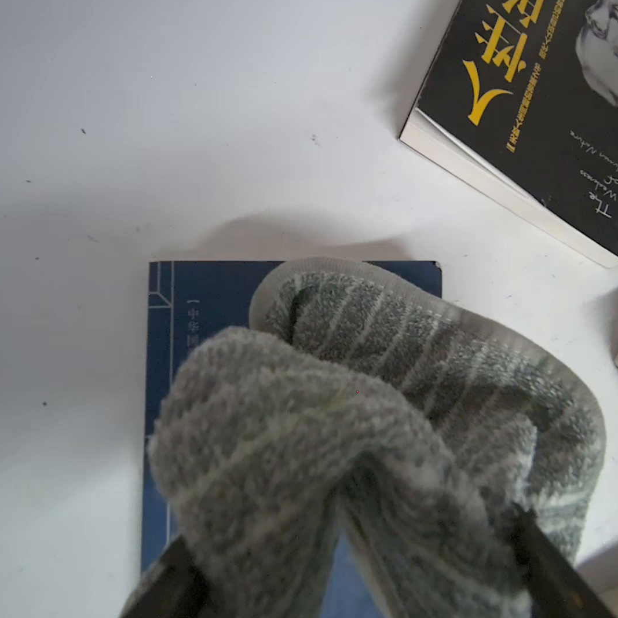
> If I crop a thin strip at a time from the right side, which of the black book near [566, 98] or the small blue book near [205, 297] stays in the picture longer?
The small blue book
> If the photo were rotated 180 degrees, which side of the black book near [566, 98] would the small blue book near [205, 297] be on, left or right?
Right
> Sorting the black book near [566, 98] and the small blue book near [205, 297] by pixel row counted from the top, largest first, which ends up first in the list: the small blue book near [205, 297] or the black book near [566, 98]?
The small blue book
